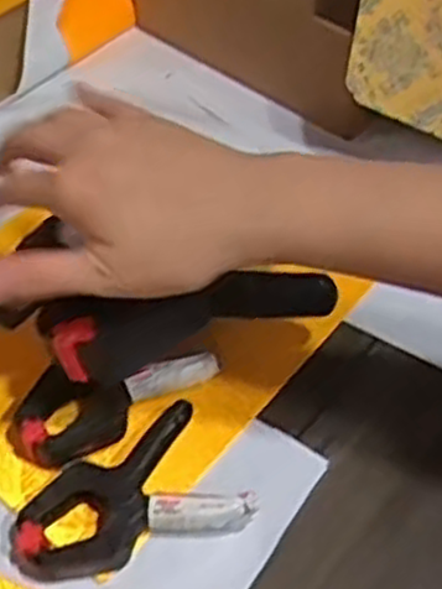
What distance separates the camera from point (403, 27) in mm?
599

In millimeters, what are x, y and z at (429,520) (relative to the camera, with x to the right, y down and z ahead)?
(108, 117, 462)

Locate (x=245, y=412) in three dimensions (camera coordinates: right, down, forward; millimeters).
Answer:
(15, 68, 525)

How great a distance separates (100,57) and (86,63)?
0.55 inches

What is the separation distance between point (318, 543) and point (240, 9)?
0.418 m

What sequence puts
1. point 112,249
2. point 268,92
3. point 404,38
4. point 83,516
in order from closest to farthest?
point 112,249, point 83,516, point 404,38, point 268,92

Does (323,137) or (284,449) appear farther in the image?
(323,137)

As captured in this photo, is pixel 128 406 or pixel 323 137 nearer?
pixel 128 406

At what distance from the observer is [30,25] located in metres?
0.667

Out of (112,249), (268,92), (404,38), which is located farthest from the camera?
(268,92)

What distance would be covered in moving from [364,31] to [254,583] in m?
0.358

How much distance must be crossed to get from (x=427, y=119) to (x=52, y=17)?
0.296 meters

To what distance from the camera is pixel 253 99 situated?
0.688 m

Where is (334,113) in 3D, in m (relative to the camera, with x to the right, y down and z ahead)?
(0.089, -0.141, 0.684)

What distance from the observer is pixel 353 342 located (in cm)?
54.7

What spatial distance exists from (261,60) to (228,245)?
0.365 meters

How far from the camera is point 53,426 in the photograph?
518mm

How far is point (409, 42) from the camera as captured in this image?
1.958 ft

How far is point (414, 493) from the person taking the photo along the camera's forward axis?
47.4 centimetres

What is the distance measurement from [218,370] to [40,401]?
103 millimetres

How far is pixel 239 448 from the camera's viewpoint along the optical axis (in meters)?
0.496

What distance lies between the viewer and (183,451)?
0.513 meters
